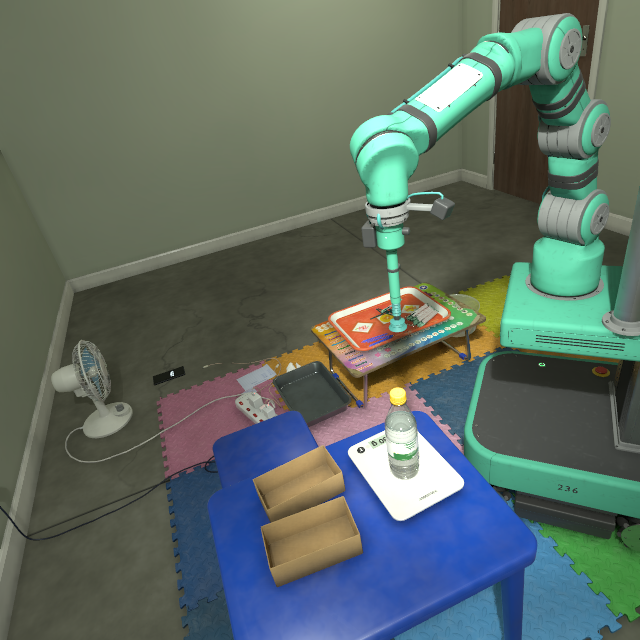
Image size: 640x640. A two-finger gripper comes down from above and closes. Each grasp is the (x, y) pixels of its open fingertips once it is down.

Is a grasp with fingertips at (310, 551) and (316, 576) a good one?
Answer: Yes

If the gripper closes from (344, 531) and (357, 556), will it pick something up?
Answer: No

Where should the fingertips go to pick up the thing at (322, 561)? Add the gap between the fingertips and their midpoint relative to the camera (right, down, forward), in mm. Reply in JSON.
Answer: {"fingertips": [[314, 549], [321, 572]], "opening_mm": 48, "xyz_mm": [-4, 437, 847]}

